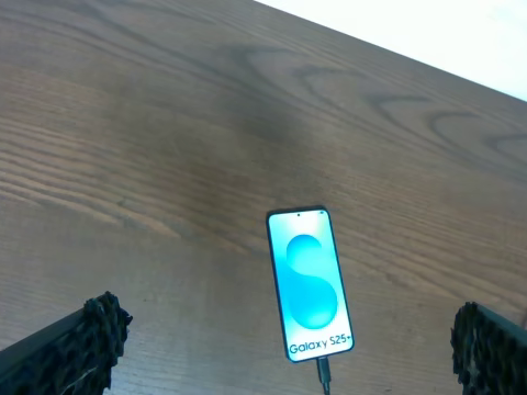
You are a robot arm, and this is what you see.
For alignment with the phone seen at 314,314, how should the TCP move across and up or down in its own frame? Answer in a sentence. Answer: Aligning the claw with the phone seen at 314,314 in the gripper's frame takes 2.7 cm right and 20.6 cm down.
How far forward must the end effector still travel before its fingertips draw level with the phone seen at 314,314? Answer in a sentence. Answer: The fingertips would draw level with the phone seen at 314,314 after a forward move of 21.5 cm.
